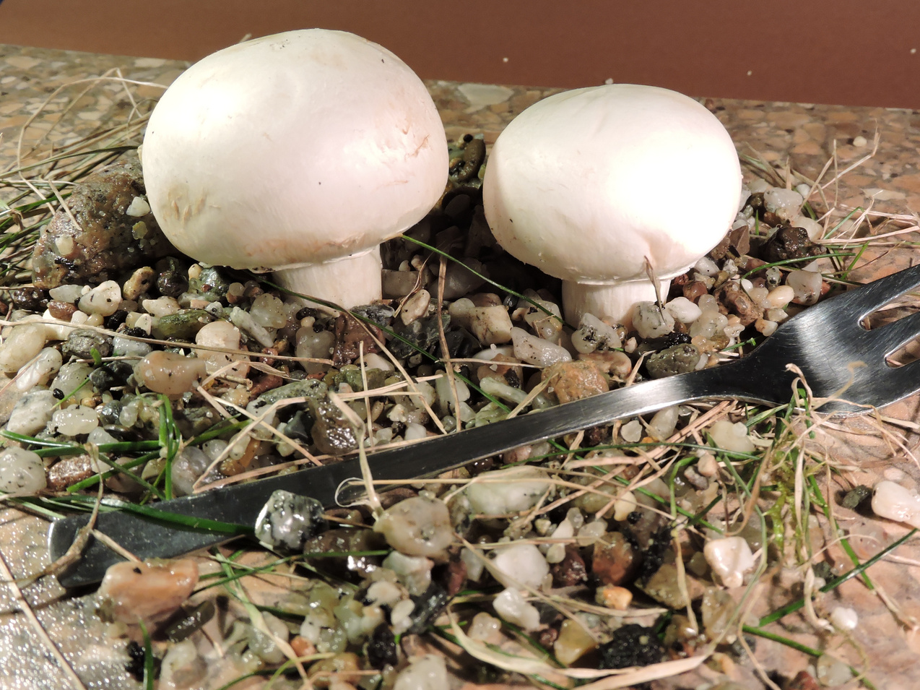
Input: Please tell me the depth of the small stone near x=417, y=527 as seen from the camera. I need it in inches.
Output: 5.2
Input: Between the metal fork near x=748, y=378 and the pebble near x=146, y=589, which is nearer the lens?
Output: pebble
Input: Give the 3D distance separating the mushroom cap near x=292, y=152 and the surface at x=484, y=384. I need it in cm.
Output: 4.6
